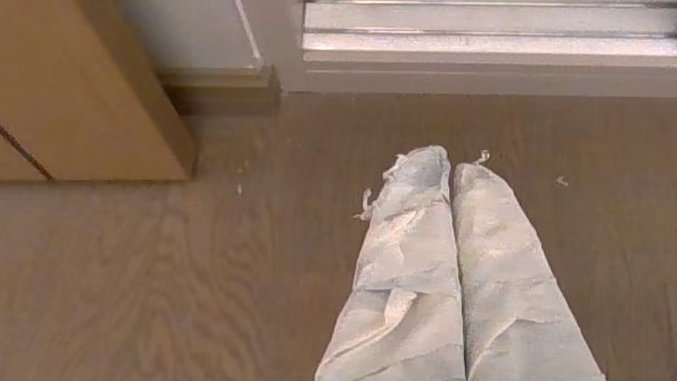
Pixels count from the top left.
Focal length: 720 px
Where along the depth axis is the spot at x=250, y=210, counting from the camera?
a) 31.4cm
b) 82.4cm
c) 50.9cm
b
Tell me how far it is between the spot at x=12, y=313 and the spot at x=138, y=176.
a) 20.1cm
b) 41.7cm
a
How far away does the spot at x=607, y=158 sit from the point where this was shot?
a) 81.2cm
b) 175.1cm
a
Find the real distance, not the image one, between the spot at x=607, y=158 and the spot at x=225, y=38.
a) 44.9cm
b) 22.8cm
a
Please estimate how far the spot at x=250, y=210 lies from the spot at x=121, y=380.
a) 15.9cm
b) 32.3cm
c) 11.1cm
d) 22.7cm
d
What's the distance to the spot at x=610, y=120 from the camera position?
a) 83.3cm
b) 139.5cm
a
